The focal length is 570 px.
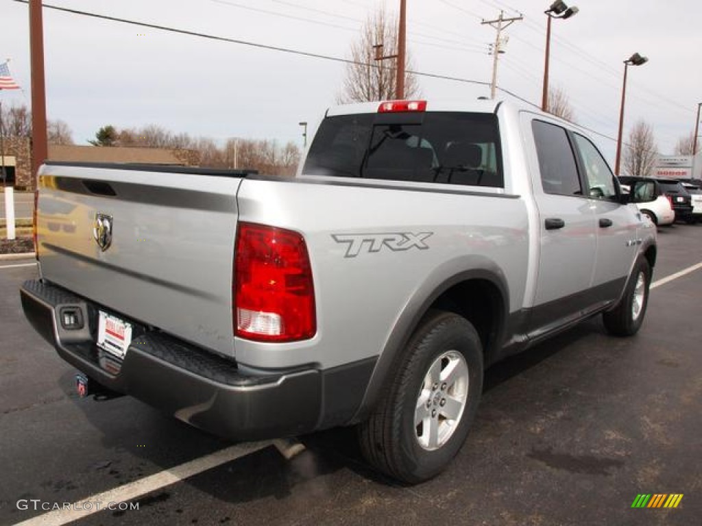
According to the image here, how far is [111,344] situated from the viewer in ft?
8.61

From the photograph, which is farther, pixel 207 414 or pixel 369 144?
pixel 369 144

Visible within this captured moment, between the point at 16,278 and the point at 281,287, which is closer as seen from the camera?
the point at 281,287

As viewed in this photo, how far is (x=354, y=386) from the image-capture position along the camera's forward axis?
7.33ft

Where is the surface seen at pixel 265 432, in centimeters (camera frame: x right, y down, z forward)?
(-31, 61, 207)

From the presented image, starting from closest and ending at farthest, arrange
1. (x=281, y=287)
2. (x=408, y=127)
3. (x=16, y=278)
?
1. (x=281, y=287)
2. (x=408, y=127)
3. (x=16, y=278)

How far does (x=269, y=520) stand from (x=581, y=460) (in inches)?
66.4

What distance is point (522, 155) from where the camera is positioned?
11.1 ft

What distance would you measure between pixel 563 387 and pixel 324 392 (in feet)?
8.61

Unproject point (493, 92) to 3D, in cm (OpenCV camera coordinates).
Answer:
(671, -804, 2702)

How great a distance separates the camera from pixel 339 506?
2.57 m

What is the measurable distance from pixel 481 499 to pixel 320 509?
749mm

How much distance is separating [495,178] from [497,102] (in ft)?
1.68

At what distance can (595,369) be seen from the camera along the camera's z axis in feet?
15.0

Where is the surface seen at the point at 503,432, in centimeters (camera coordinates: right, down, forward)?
(90, 100, 336)

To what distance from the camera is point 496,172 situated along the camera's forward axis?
3381 mm

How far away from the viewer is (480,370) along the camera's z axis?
9.88 ft

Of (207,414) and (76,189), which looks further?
(76,189)

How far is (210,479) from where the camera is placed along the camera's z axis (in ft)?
9.10

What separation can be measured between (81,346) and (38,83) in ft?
34.0

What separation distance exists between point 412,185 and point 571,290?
1.31 metres

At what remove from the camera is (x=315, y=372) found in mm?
2088

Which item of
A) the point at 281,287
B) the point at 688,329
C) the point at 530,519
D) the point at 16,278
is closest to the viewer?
the point at 281,287
